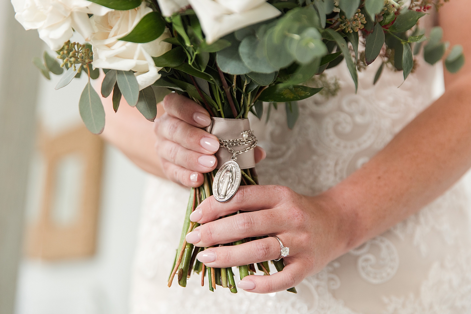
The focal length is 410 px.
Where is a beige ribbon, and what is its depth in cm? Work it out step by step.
Position in the image: (231, 133)
Edges: (220, 117), (246, 168)
Span in the image = √((246 − 220)² + (168 − 117)²) = 57 px
True span ≈ 5.0 cm
Depth = focal length × true span ÷ span in the image = 410 × 5.0 ÷ 57 = 36.0 cm
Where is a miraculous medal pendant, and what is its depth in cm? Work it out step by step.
Position in the image: (226, 181)
Edges: (219, 201), (234, 160)
Span in the image = √((234 − 219)² + (201 − 160)²) = 44 px
True span ≈ 3.7 cm
Depth = focal length × true span ÷ span in the image = 410 × 3.7 ÷ 44 = 34.5 cm
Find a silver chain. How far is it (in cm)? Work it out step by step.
Position in the image: (240, 143)
Edges: (221, 146), (256, 137)
Span in the image = √((256 − 221)² + (146 − 137)²) = 36 px
True span ≈ 3.2 cm
Depth = focal length × true span ÷ span in the image = 410 × 3.2 ÷ 36 = 36.4 cm
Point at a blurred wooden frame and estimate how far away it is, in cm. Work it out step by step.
Position in the image: (89, 206)
Edges: (59, 259), (78, 127)
Span in the image = √((78 − 59)² + (259 − 127)²) = 133 px
True span ≈ 43.1 cm
Depth = focal length × true span ÷ span in the image = 410 × 43.1 ÷ 133 = 132.9 cm
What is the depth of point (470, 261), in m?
0.550
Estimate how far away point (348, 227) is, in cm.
42.3
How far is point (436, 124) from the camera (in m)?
0.469
